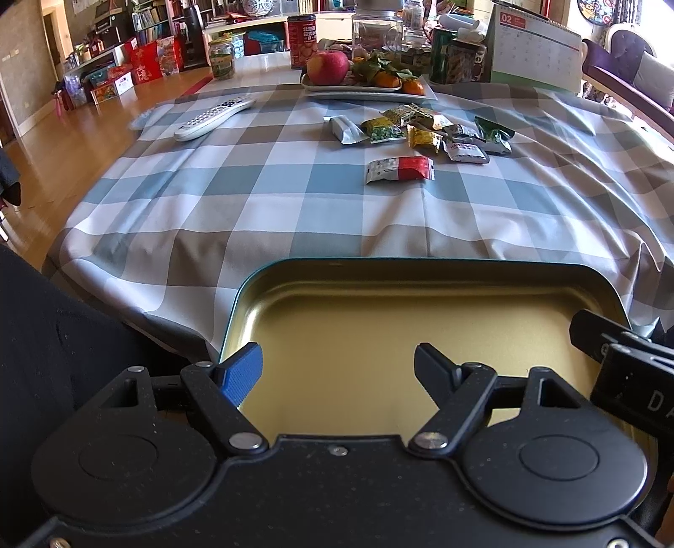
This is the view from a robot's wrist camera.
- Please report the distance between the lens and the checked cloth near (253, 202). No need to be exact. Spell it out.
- Thirteen inches
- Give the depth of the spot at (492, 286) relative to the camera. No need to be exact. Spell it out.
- Nine inches
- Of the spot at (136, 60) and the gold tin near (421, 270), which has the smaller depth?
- The gold tin near (421, 270)
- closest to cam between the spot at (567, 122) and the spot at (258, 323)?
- The spot at (258, 323)
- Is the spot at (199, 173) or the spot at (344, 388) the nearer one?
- The spot at (344, 388)
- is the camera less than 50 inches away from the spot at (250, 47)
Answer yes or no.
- No
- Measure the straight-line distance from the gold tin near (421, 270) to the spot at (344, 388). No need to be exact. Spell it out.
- Four inches
